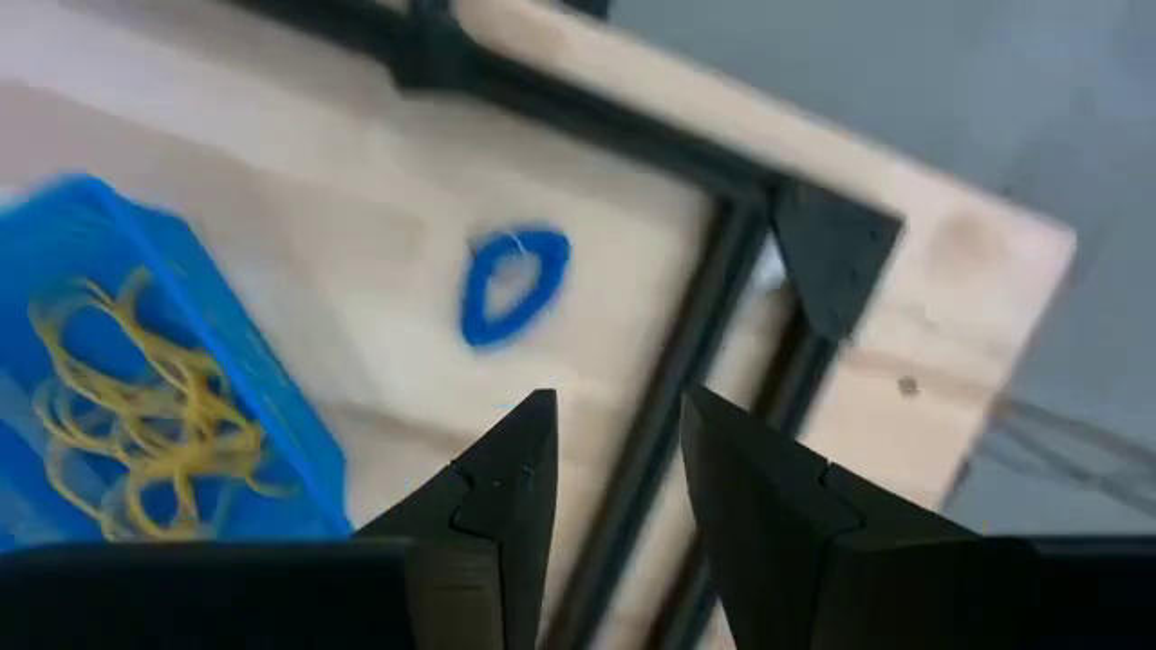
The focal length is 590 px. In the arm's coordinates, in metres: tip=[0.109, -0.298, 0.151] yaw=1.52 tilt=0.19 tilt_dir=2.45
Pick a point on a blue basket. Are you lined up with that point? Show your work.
Blue basket: pixel (78, 233)
Where the gripper would land: (561, 291)
Gap right in the picture ≈ -0.176 m
Gap up in the picture ≈ 0.027 m
Picture right, in the arm's axes = (cos(yaw), sin(yaw)) = (cos(1.52), sin(1.52)) = (0.051, 0.999)
Picture up, in the arm's axes = (-sin(yaw), cos(yaw)) = (-0.999, 0.051)
Move = gap right × picture right + gap up × picture up = -0.176 × (0.051, 0.999) + 0.027 × (-0.999, 0.051) = (-0.036, -0.174) m
Target = tip + move = (0.109, -0.298) + (-0.036, -0.174) = (0.073, -0.472) m
Length of the move = √((-0.036)² + (-0.174)²) = 0.178 m
Lined up (within 0.02 m)? 0.178 ≥ 0.02, so no
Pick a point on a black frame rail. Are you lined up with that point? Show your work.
Black frame rail: pixel (837, 237)
Where the gripper would land: (561, 291)
Gap right in the picture ≈ 0.116 m
Gap up in the picture ≈ 0.024 m
Picture right, in the arm's axes = (cos(yaw), sin(yaw)) = (cos(1.52), sin(1.52)) = (0.051, 0.999)
Picture up, in the arm's axes = (-sin(yaw), cos(yaw)) = (-0.999, 0.051)
Move = gap right × picture right + gap up × picture up = 0.116 × (0.051, 0.999) + 0.024 × (-0.999, 0.051) = (-0.018, 0.117) m
Target = tip + move = (0.109, -0.298) + (-0.018, 0.117) = (0.091, -0.181) m
Length of the move = √((-0.018)² + 0.117²) = 0.118 m
Lined up (within 0.02 m)? 0.118 ≥ 0.02, so no
